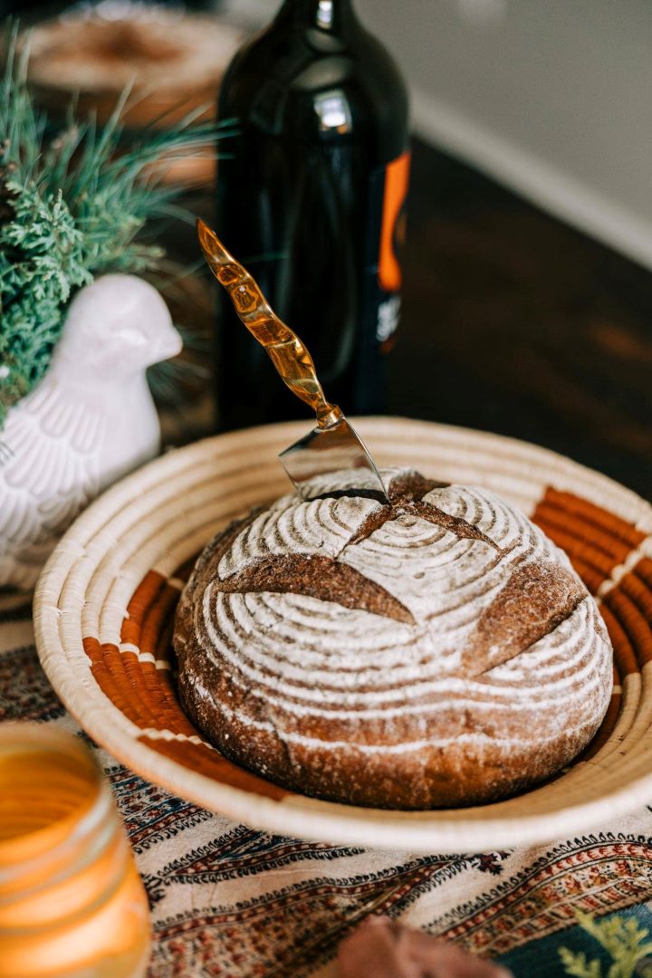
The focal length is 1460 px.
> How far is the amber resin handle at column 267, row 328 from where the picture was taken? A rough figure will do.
It's 564mm away.
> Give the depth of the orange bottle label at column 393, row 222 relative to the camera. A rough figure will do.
It's about 669mm away.
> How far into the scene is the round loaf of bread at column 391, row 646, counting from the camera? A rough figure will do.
507mm, roughly.
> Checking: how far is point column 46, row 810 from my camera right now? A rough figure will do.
453mm or so.
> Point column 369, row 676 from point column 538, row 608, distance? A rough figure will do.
Best guess: 72mm.
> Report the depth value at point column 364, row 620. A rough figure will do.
Estimated at 512mm.
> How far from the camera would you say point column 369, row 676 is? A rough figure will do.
The depth is 502mm.
